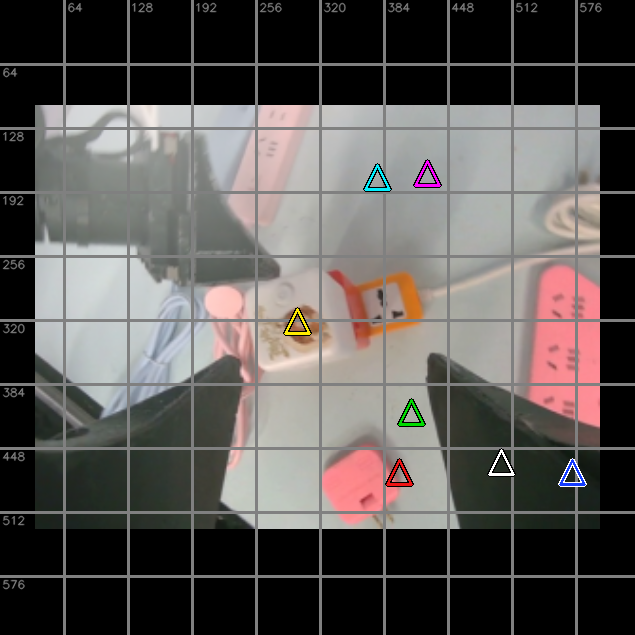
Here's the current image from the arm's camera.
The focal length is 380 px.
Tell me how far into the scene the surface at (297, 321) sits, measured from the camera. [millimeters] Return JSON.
{"result_mm": 232}
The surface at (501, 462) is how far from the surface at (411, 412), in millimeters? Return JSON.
{"result_mm": 287}
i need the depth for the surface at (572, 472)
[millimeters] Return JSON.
{"result_mm": 56}
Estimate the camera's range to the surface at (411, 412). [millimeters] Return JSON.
{"result_mm": 357}
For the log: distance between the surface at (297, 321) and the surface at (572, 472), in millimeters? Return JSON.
{"result_mm": 184}
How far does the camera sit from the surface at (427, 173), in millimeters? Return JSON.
{"result_mm": 367}
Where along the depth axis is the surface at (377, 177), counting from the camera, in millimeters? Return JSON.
{"result_mm": 382}
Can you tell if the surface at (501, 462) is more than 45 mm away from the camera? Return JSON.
{"result": true}
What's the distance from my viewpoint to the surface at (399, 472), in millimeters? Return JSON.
{"result_mm": 357}
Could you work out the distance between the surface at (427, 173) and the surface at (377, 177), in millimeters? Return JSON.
{"result_mm": 50}
